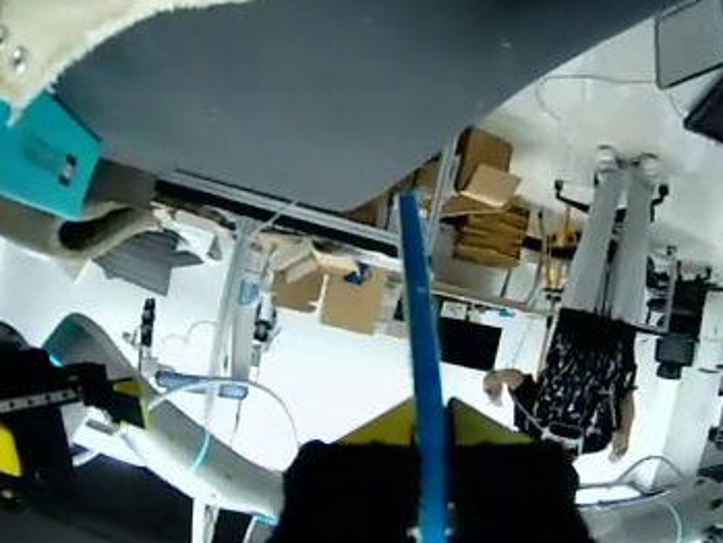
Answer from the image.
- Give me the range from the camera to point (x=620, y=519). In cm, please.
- 44cm
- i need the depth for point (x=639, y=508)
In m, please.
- 0.46m
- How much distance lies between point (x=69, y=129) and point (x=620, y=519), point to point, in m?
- 0.96m
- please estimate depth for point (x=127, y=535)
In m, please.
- 2.79m
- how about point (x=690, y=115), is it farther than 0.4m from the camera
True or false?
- true
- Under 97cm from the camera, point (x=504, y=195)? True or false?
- false
